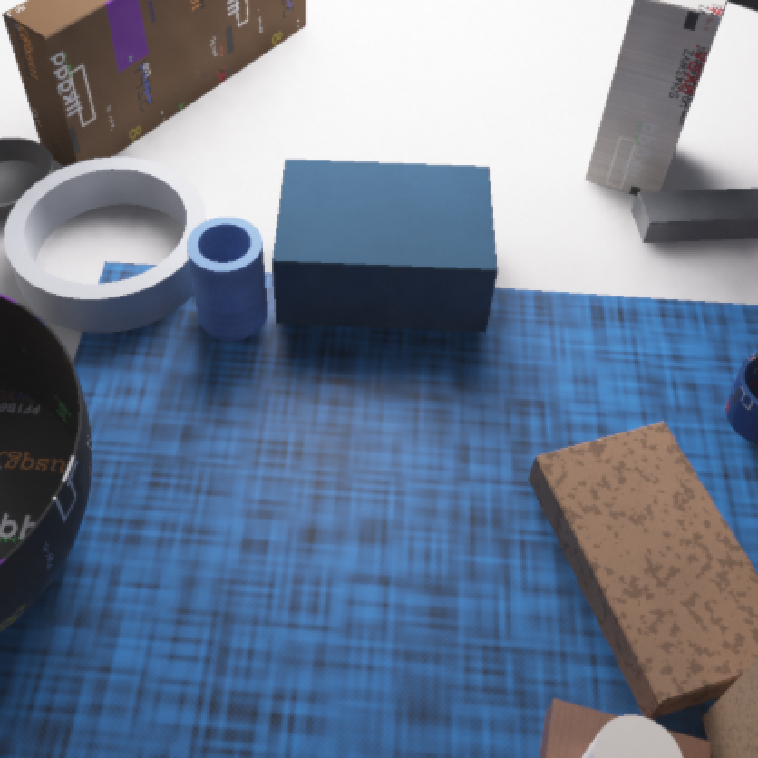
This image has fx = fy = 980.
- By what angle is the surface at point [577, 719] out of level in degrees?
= 0
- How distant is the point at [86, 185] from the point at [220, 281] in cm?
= 11.6
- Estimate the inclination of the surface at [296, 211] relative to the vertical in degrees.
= 90
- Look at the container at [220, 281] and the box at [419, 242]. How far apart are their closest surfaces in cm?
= 0.4
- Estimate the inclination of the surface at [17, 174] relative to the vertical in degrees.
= 90
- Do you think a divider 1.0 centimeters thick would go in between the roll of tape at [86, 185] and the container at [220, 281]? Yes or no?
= No.
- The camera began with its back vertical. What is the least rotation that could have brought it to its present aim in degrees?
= 54
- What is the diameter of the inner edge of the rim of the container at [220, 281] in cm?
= 2.3
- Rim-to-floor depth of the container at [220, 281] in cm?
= 4.0
